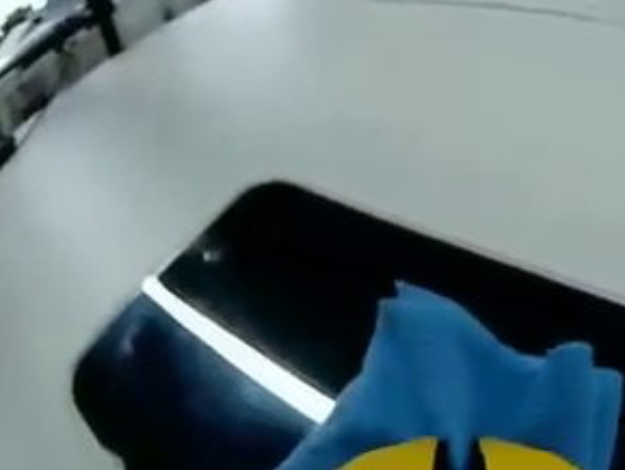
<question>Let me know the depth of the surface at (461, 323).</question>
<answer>13.0 cm.</answer>
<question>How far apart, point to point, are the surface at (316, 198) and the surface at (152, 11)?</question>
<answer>490.3 cm.</answer>
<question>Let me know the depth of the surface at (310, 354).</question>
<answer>16.6 cm.</answer>
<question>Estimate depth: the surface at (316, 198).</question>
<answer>23.1 cm.</answer>
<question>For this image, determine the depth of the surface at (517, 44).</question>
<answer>31.2 cm.</answer>
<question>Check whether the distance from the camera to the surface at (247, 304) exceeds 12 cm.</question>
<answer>Yes.</answer>
